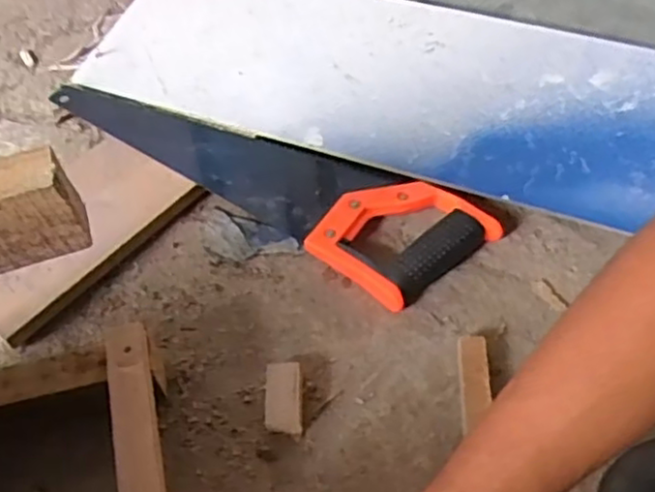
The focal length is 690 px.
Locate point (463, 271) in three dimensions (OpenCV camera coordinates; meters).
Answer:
(0.116, 0.022, 0.584)

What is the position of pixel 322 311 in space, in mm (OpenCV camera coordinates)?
(-4, 54, 563)

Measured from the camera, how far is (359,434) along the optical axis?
1.645 feet

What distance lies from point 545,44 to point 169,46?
1.259ft

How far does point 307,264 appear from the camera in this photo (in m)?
0.591

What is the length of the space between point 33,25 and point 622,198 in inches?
25.46

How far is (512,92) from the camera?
26.07 inches

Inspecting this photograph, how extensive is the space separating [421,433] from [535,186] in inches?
9.60

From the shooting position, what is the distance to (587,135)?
63.4 cm

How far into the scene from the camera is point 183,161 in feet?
2.034

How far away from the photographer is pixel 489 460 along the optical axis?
349 millimetres

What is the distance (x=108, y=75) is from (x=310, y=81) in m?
0.200

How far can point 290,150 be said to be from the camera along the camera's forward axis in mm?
639

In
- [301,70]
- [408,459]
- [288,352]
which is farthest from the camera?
[301,70]

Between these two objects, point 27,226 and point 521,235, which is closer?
point 27,226

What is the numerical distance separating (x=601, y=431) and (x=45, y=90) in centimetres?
61.9

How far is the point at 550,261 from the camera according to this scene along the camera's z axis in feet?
1.935

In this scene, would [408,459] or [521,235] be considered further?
[521,235]

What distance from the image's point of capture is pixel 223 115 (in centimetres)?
65.6

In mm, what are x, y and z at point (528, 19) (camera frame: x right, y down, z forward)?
(214, -241, 731)

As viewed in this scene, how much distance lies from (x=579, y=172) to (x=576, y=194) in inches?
0.98

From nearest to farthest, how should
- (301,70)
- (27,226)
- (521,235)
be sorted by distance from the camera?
(27,226) → (521,235) → (301,70)

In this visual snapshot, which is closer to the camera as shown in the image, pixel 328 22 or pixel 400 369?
pixel 400 369
